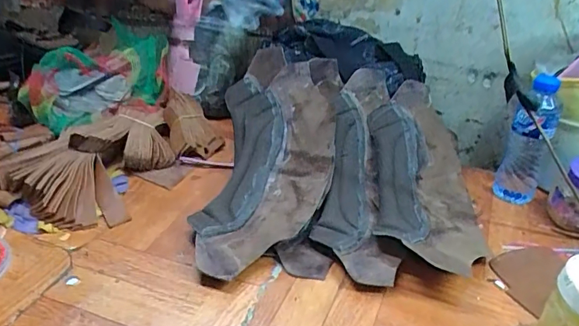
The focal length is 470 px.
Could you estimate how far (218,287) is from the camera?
0.525m

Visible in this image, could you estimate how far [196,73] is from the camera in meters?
0.955

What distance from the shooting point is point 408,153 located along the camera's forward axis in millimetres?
707

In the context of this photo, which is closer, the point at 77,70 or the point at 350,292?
the point at 350,292

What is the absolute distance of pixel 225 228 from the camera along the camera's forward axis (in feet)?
1.917

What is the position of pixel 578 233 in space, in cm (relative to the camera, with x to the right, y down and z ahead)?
(38.5, 9.4, 62.0)

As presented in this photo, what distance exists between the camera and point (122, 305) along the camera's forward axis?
0.504 meters

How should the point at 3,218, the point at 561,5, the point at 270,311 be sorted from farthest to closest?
the point at 561,5, the point at 3,218, the point at 270,311

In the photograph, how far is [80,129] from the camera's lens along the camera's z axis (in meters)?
0.793

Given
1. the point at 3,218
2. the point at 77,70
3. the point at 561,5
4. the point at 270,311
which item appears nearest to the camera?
the point at 270,311

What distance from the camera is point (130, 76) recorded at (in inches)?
38.99

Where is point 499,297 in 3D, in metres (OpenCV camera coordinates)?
(0.238, 0.151, 0.526)

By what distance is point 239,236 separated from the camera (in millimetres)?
577

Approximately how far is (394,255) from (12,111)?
32.04 inches

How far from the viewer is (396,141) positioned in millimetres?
724

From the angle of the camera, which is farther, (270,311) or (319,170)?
(319,170)

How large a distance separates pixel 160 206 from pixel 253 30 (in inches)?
21.34

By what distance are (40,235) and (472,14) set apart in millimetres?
752

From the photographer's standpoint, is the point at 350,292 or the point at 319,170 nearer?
the point at 350,292

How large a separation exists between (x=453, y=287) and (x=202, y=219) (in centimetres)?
31.7

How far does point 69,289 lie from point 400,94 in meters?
0.548

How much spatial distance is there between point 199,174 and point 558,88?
53.6cm

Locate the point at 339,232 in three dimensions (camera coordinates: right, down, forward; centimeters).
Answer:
(6.3, 8.8, 58.9)
